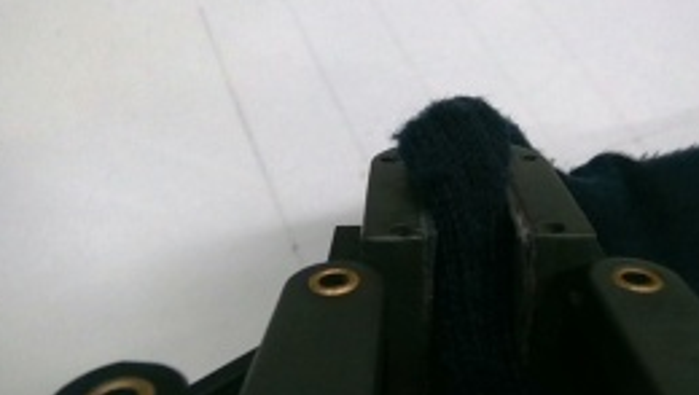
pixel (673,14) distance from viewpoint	9.1 inches
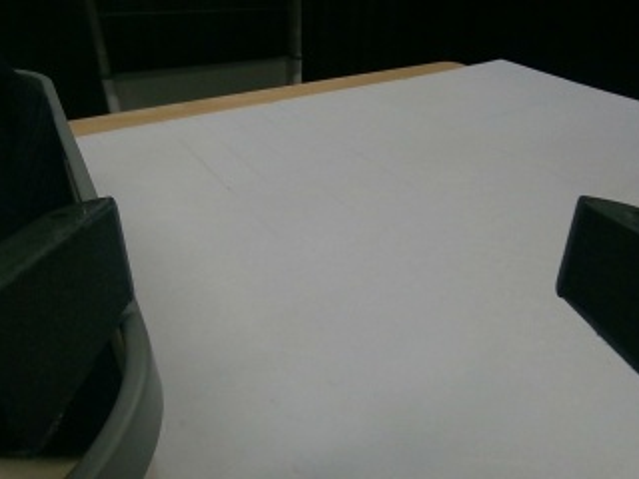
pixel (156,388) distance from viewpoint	3.4 inches
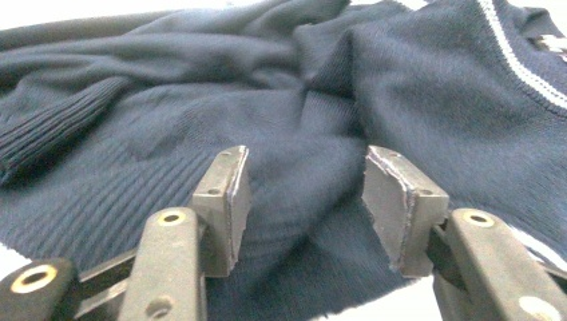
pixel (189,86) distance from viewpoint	8.1 inches
